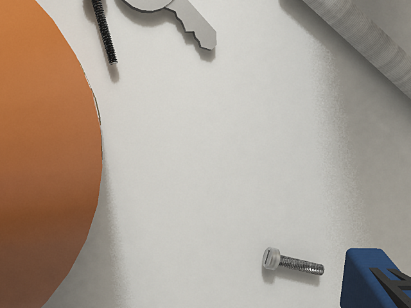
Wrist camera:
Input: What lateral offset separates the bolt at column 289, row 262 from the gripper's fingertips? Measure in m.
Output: right by 0.044
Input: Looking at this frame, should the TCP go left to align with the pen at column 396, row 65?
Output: No
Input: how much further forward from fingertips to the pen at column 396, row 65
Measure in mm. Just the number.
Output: 45
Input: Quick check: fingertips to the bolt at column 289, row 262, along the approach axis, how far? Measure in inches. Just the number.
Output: 1.2
